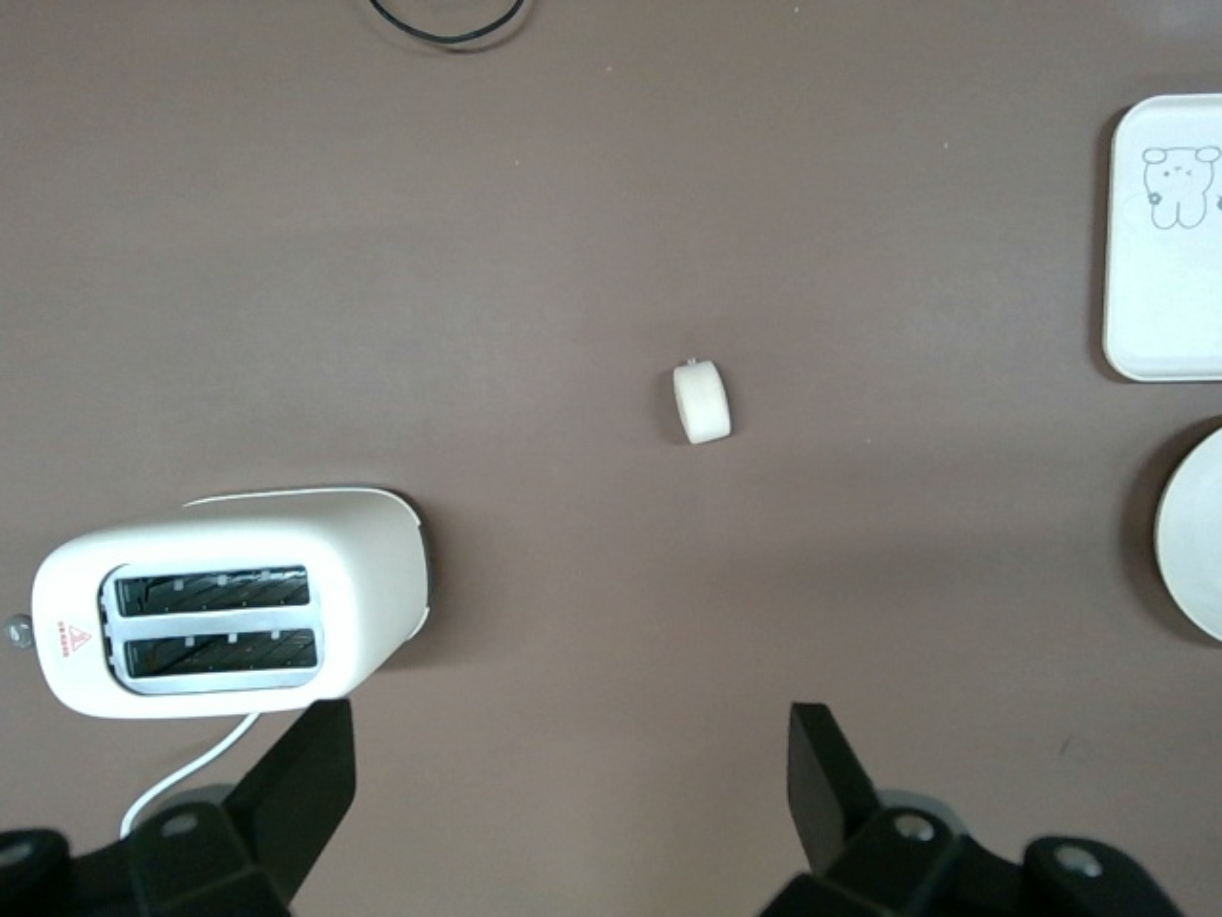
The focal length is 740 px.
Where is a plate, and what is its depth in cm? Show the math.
Location: (1165, 201)
Opposite edges: (1162, 96), (1162, 381)
Apparent size = 381 - 96 = 285 px
Physical size ~ 22.2 cm
Distance = focal length * physical size / apparent size = 740 * 22.2 / 285 = 57.6 cm
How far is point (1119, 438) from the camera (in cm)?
60.7
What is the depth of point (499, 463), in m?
0.623
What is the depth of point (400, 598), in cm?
55.1
